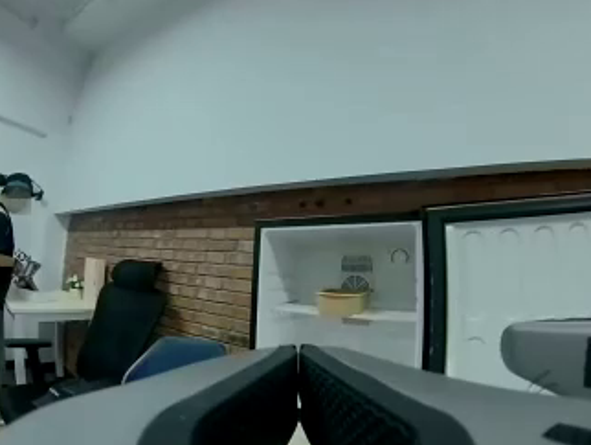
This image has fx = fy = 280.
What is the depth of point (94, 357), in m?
1.14
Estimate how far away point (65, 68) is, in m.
2.21
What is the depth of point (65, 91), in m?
2.23
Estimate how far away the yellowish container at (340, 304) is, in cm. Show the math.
True span ≈ 11.9 cm
Opposite edges: (316, 303), (367, 303)
Span in pixels = 367 − 316 = 51 px
Depth = focal length × true span ÷ span in pixels = 280 × 11.9 ÷ 51 = 65.3 cm
